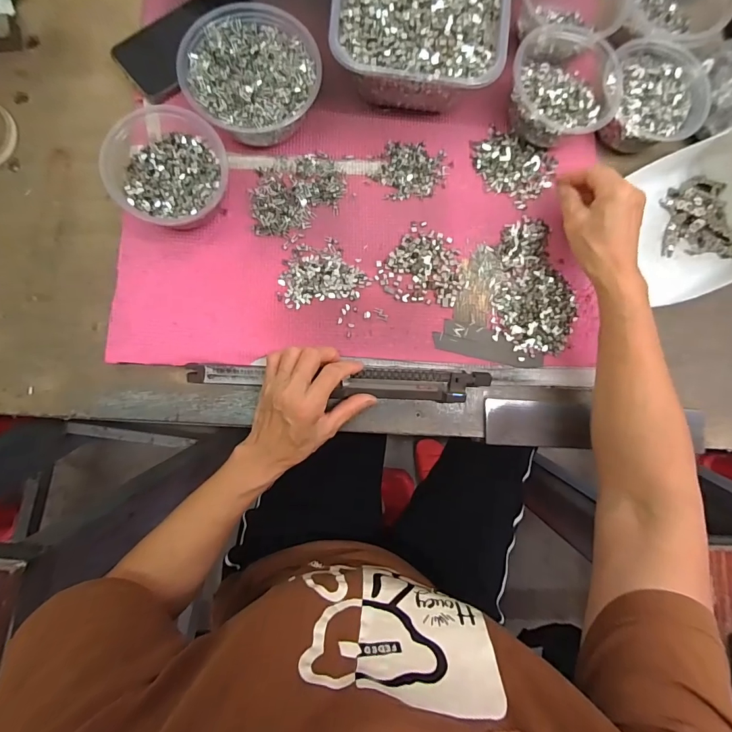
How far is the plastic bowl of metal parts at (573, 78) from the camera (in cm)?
44.0
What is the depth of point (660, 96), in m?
0.432
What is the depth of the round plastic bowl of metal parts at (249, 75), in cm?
41.9
